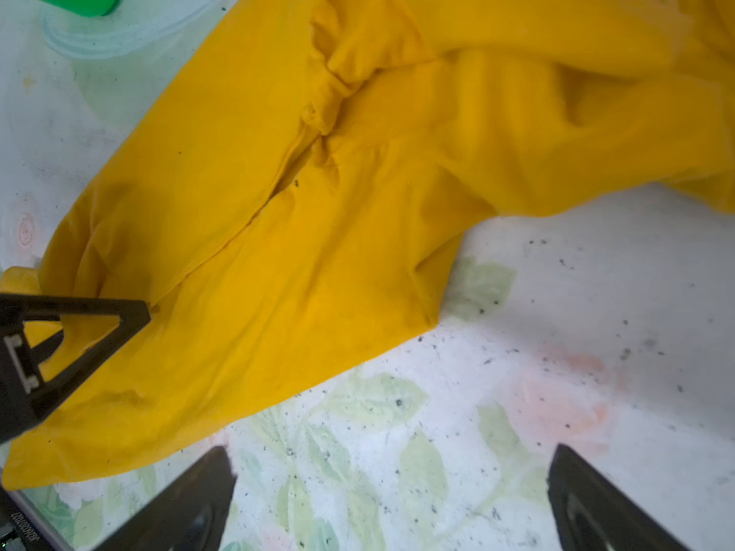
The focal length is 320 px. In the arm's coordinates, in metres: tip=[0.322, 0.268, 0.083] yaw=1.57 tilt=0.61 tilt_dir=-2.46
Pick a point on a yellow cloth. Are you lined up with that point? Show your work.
Yellow cloth: pixel (380, 109)
Spot straight below the gripper: (444, 386)
Gap right in the picture: about -0.031 m
Gap up in the picture: about 0.130 m
Picture right, in the arm's axes = (cos(yaw), sin(yaw)) = (cos(1.57), sin(1.57)) = (0.001, 1.000)
Picture up, in the arm's axes = (-sin(yaw), cos(yaw)) = (-1.000, 0.001)
Move = gap right * picture right + gap up * picture up = -0.031 * (0.001, 1.000) + 0.130 * (-1.000, 0.001) = (-0.130, -0.031) m
Goal = tip + move = (0.322, 0.268) + (-0.130, -0.031) = (0.192, 0.237) m
Length of the move = sqrt((-0.130)^2 + (-0.031)^2) = 0.134 m
Lined up (within 0.02 m)? 0.134 >= 0.02, so no
